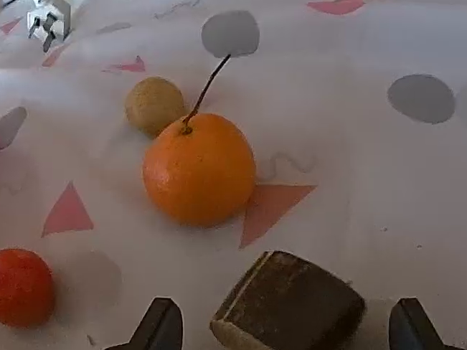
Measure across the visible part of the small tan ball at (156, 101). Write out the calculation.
Real size ≈ 2.6 cm
Endpoints: (129, 122), (177, 86)
Apparent size = √((177 − 129)² + (122 − 86)²) = 60 px
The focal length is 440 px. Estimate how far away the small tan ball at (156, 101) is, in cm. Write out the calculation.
Depth = focal length × real size ÷ apparent size = 440 × 2.6 ÷ 60 = 19.1 cm
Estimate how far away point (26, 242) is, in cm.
16.0
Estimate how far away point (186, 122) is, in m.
0.15
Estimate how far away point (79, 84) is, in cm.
21.5
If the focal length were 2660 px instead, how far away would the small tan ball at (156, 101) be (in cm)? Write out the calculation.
Depth = focal length × real size ÷ apparent size = 2660 × 2.6 ÷ 60 = 115.3 cm
